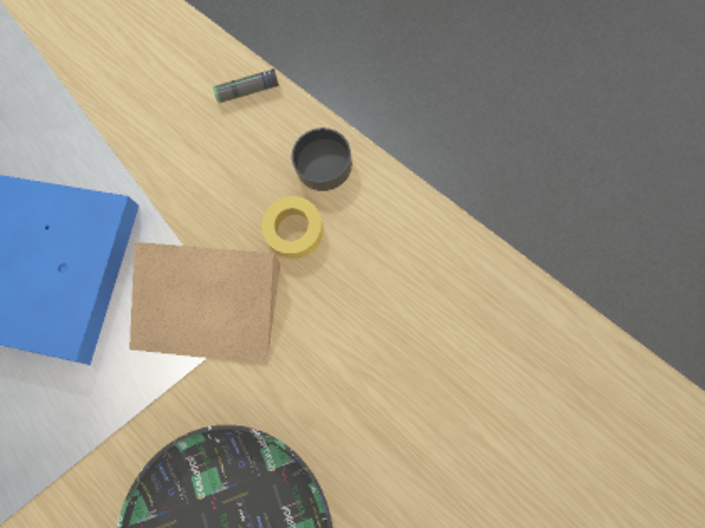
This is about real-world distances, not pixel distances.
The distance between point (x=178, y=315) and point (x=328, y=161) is 7.9 in.
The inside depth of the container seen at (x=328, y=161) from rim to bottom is 0.8 in.
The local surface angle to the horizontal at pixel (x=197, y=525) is 0°.
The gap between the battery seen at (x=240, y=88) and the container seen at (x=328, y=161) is 2.7 in.
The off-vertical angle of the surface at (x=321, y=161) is 90°.
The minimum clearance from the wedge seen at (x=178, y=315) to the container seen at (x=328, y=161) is 3.1 in.
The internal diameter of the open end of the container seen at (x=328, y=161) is 2.1 in.
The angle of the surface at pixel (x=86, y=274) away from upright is 90°.
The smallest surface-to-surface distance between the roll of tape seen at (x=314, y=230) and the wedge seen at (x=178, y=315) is 0.3 in.
